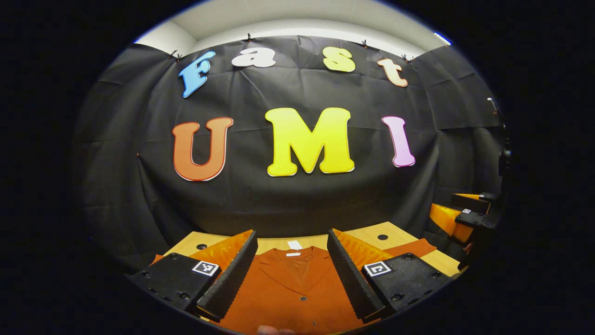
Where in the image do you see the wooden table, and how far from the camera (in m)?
[367, 232], 0.597 m

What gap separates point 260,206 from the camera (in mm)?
564

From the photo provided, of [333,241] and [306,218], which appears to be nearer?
[333,241]

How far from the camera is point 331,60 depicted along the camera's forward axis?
56.2 centimetres

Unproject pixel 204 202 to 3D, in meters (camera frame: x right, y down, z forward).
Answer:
(-0.394, 0.157, 0.538)

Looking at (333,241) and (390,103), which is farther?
(390,103)

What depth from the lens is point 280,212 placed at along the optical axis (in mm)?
579

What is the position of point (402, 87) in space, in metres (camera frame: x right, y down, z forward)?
(0.655, -0.579, 0.595)

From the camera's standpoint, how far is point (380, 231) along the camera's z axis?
1.929 feet

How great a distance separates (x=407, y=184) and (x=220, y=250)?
845mm

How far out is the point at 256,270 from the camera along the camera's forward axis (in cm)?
34.9

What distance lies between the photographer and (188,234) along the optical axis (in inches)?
23.56

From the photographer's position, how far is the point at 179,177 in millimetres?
503

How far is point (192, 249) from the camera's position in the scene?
1.470 ft

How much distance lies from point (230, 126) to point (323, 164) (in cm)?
40.7

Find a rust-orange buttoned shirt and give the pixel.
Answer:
(297,293)

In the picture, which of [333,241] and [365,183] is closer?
[333,241]

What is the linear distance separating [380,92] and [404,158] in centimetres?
40.2

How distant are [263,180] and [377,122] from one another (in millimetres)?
578
